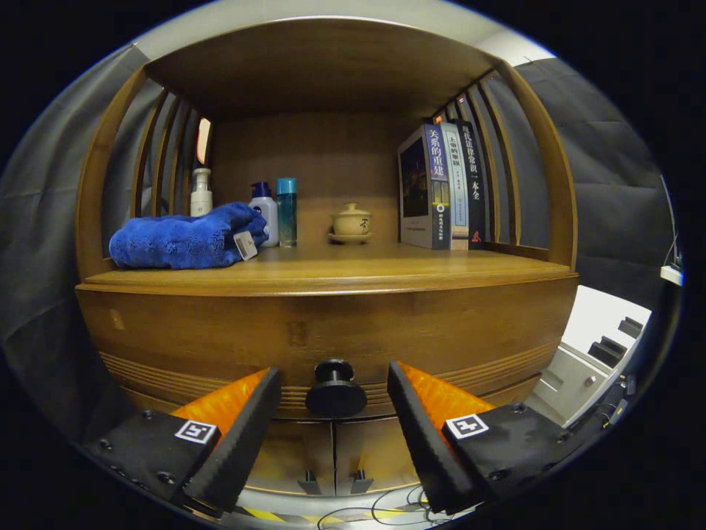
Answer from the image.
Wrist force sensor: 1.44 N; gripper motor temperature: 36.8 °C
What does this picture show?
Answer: It shows a wooden cabinet with an open shelf of household items, seen from between the two jaws of a gripper.
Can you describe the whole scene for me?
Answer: A wooden cabinet with slatted sides stands in front of dark fabric, its open shelf holding a folded blue towel, some bottles, a lidded cup on a saucer and a few upright books. Below the shelf is a drawer with a round black knob, and two black and orange gripper jaws reach in on either side of it. Some cables and yellow-and-black striped tape can be seen on the floor.
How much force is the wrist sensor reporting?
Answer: The wrist sensor is reporting 1.44 N.
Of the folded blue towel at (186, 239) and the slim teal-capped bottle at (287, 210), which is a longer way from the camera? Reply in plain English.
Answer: the slim teal-capped bottle
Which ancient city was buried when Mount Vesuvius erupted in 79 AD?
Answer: Pompeii
